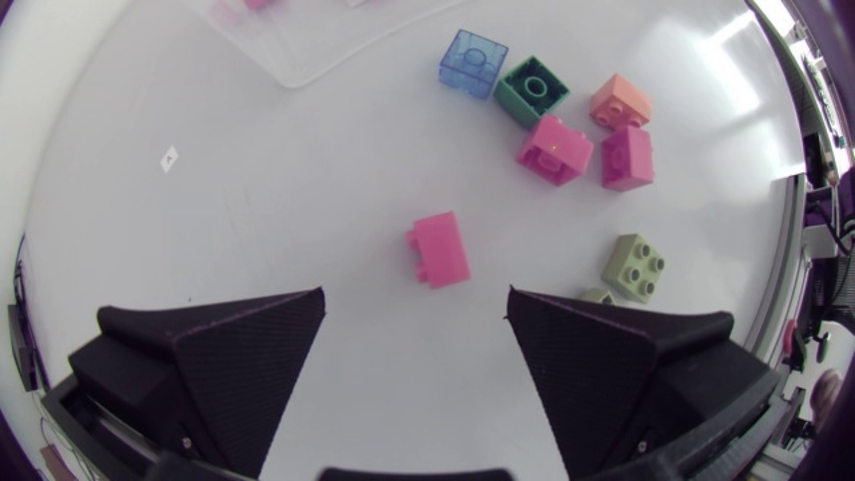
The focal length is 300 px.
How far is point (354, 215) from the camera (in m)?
0.165
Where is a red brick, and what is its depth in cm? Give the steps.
Location: (438, 250)
Edges: (428, 216), (446, 284)
Span in pixels = √((446 − 428)² + (284 − 216)²) = 70 px
Physical span ≈ 3.1 cm
Distance = focal length × physical span ÷ span in pixels = 300 × 3.1 ÷ 70 = 13.3 cm
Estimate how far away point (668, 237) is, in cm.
15.8
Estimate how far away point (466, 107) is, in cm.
17.0
